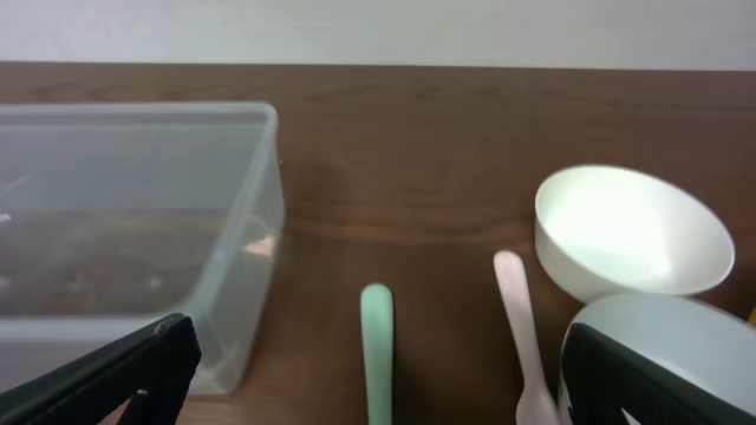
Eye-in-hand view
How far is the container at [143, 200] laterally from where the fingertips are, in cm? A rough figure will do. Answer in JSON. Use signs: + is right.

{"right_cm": -21}

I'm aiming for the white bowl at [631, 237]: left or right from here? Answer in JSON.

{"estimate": "right"}

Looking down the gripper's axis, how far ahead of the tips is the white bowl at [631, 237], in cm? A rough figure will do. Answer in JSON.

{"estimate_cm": 20}

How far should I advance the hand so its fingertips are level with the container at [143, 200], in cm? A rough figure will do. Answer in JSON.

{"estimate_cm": 24}

